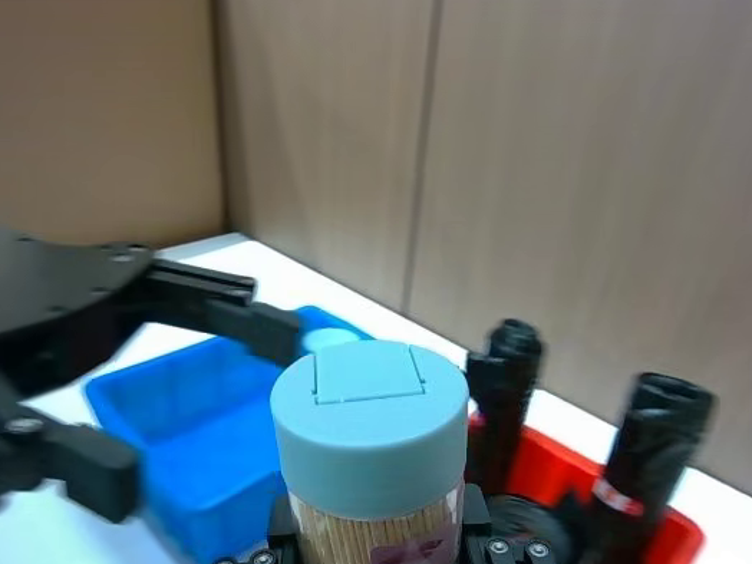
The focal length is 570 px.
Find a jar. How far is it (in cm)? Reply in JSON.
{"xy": [369, 412], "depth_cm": 12.1}
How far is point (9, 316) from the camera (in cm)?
15.0
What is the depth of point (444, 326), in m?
0.686
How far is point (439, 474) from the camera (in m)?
0.122
